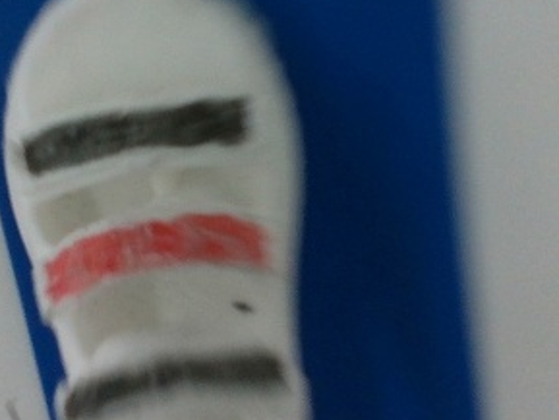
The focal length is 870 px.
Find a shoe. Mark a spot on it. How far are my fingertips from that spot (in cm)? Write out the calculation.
Where the fingertips would meet: at (287, 397), depth ≈ 11.9 cm
Shoe: at (151, 206), depth ≈ 19.1 cm
Forward = object depth − fingertip depth = 19.1 − 11.9 = 7.2 cm
Right of the fingertips ≈ -2.6 cm
Down from the fingertips ≈ -2.2 cm
Distance = √(forward² + right² + down²) = √(7.2² + (-2.6)² + (-2.2)²) = 8.0 cm
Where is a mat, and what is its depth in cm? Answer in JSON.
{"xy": [395, 109], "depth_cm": 21.2}
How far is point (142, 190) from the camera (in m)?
0.197
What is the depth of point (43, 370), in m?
0.228
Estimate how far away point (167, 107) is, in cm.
19.5
